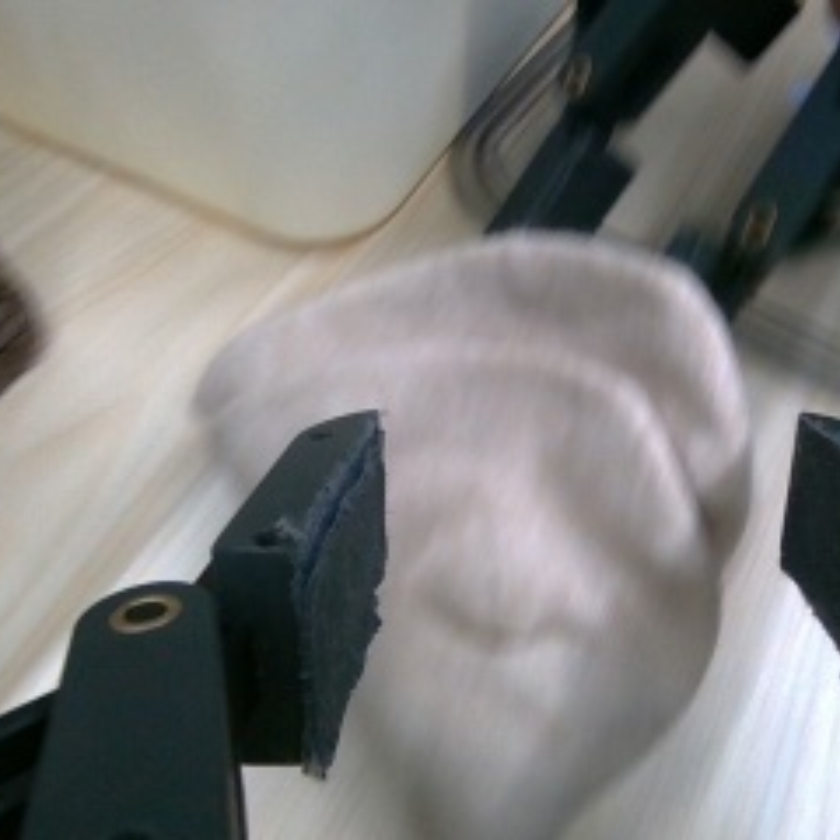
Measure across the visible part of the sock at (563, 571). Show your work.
Actual size ≈ 8.1 cm
Endpoints: (405, 263), (651, 742)
Apparent size = √((651 − 405)² + (742 − 263)²) = 538 px
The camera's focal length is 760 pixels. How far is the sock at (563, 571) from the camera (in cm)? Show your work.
Distance = focal length × actual size / apparent size = 760 × 8.1 / 538 = 11.4 cm
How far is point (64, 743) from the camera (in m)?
0.050
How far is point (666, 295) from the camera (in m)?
0.100
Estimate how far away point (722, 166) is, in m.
0.212
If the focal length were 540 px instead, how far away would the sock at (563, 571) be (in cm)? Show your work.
Distance = focal length × actual size / apparent size = 540 × 8.1 / 538 = 8.1 cm
